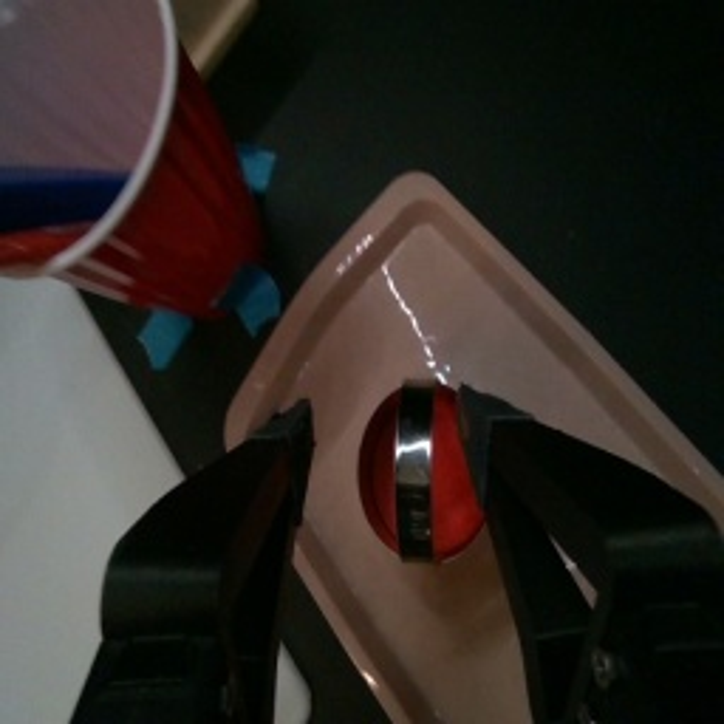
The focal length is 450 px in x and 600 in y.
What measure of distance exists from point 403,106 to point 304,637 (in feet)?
0.657

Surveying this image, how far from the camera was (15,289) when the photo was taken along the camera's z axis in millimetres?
264

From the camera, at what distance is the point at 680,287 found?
18.7cm

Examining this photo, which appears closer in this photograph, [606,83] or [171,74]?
[171,74]

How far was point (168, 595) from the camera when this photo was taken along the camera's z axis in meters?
0.070

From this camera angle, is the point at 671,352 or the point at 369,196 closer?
the point at 671,352

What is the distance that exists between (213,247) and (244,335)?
46 millimetres

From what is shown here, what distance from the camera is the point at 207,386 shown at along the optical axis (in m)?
0.224

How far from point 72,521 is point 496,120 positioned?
0.263m

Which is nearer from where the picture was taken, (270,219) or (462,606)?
(462,606)

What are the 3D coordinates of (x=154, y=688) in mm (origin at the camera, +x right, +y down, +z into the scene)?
(-31, 37, 66)

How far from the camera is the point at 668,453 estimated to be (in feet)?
0.572

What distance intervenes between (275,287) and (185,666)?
0.170m

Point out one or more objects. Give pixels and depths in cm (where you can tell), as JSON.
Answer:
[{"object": "red cup", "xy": [205, 205], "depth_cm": 17.0}, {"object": "black table", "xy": [538, 128], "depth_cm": 21.3}, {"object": "cookie cutter", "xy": [411, 473]}, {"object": "pale pink plate", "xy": [538, 397], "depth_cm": 19.0}]

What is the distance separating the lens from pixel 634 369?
18.5 centimetres

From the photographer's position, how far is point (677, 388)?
0.180 meters

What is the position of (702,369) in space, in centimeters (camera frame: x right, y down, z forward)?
(13.8, 0.3, 17.9)

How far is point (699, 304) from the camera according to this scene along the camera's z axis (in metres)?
0.184
